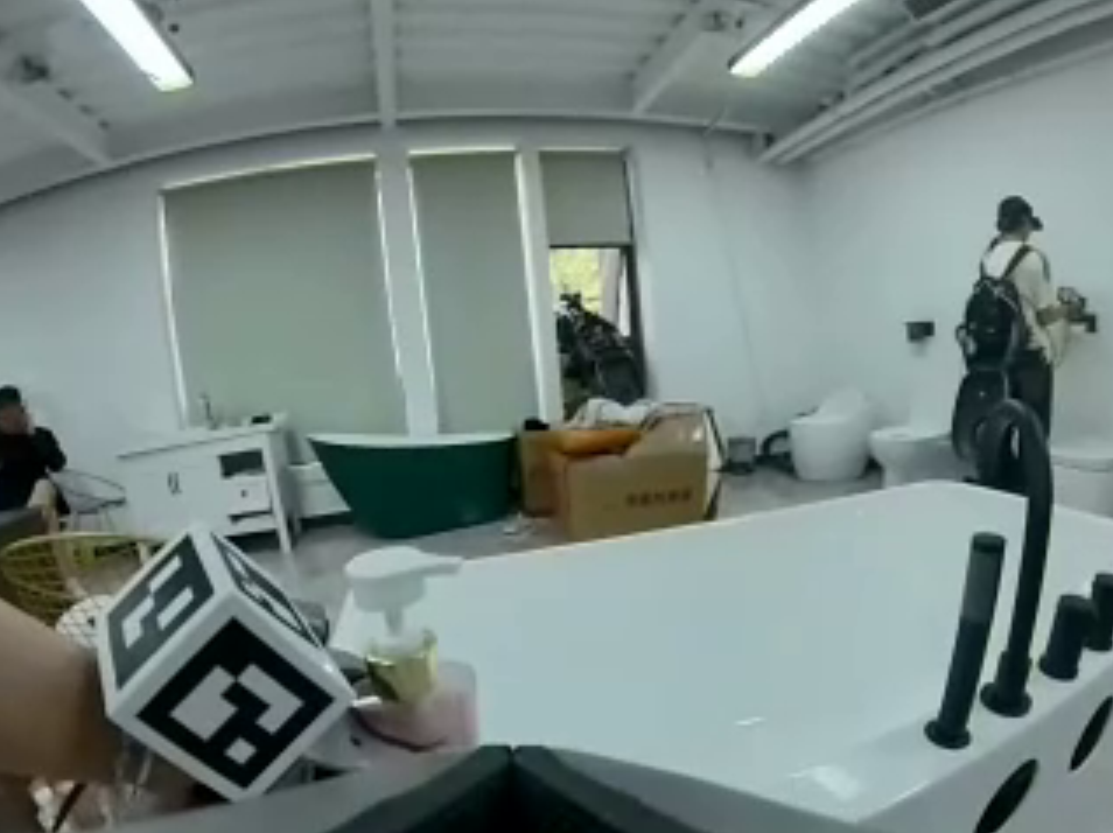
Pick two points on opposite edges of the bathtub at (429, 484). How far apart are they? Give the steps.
Actual size ≈ 109.0 cm
Edges: (335, 487), (513, 483)
Apparent size = √((513 − 335)² + (487 − 483)²) = 178 px
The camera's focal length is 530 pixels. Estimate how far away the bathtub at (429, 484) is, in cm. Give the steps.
Distance from the camera = focal length × actual size ÷ apparent size = 530 × 109.0 ÷ 178 = 324.6 cm
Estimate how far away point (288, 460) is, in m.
3.58
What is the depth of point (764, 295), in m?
3.79
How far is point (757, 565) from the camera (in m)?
0.92
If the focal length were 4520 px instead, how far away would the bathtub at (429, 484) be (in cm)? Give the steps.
Distance from the camera = focal length × actual size ÷ apparent size = 4520 × 109.0 ÷ 178 = 2767.9 cm
